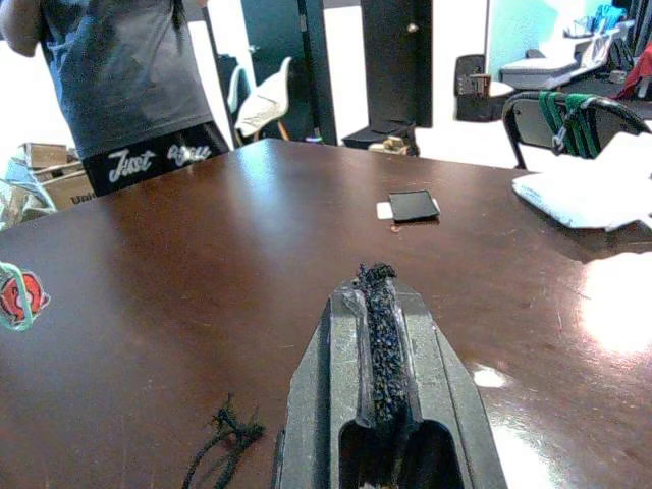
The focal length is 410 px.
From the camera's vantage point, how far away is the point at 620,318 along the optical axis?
0.324m

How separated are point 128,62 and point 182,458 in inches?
33.36

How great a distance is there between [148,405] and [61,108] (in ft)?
2.686

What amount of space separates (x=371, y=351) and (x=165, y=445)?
0.845 ft

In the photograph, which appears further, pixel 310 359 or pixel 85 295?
pixel 85 295

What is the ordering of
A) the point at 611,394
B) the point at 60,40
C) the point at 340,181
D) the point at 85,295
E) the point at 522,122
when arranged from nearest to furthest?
the point at 611,394 → the point at 85,295 → the point at 340,181 → the point at 60,40 → the point at 522,122

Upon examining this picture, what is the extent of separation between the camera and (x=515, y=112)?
1.042 metres

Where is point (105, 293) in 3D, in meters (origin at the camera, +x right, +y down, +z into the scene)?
(-0.249, 0.063, 0.463)

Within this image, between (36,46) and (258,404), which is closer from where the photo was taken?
(258,404)

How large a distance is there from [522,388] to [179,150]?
0.846 m

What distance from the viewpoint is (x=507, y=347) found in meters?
0.314

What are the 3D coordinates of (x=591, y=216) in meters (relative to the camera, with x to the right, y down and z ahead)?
(0.271, -0.022, 0.422)

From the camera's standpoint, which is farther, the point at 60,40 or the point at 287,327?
the point at 60,40

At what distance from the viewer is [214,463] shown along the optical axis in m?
0.261

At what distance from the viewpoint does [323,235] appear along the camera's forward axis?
1.722 feet

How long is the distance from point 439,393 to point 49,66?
1084 millimetres

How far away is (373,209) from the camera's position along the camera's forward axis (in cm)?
57.3

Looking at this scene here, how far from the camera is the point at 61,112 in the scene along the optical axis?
2.901 ft

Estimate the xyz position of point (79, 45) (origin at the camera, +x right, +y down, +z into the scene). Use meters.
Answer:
(-0.500, -0.391, 0.835)

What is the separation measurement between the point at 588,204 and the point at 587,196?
0.021 m

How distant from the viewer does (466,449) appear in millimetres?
65

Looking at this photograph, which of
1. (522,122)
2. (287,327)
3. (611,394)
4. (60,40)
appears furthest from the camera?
(522,122)

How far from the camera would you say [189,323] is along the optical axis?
0.395m
